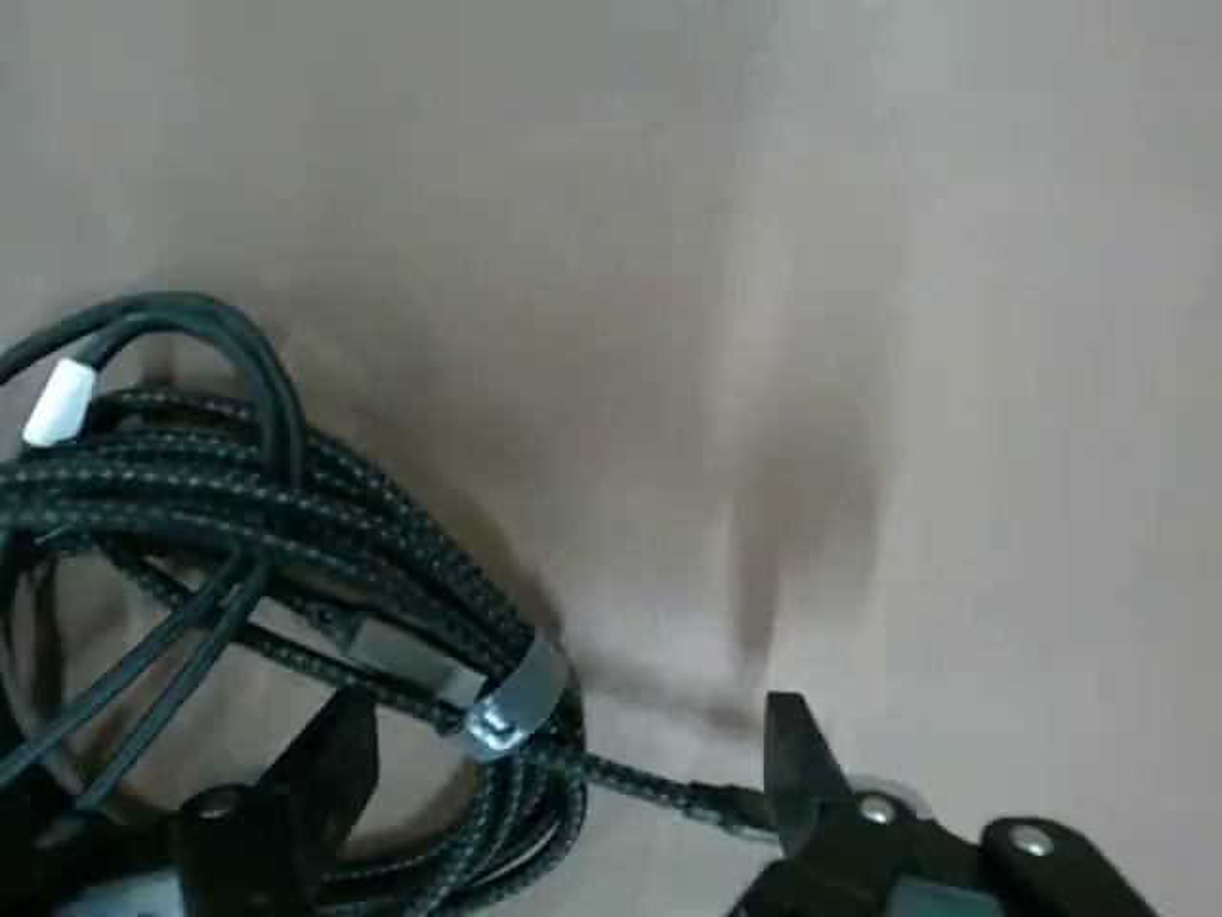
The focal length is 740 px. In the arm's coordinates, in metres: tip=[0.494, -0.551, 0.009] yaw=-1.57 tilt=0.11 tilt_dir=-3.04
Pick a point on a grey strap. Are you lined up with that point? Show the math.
Grey strap: pixel (516, 702)
Going straight down, the gripper lands at: (576, 693)
Gap right in the image ≈ -0.011 m
Gap up in the image ≈ 0.006 m
Image right, in the arm's axes = (cos(yaw), sin(yaw)) = (cos(-1.57), sin(-1.57)) = (0.001, -1.000)
Image up, in the arm's axes = (-sin(yaw), cos(yaw)) = (1.000, 0.001)
Move = gap right × image right + gap up × image up = -0.011 × (0.001, -1.000) + 0.006 × (1.000, 0.001) = (0.006, 0.011) m
Target = tip + move = (0.494, -0.551) + (0.006, 0.011) = (0.500, -0.540) m
Distance to move = √(0.006² + 0.011²) = 0.013 m
Lined up (within 0.02 m)? 0.013 < 0.02, so yes
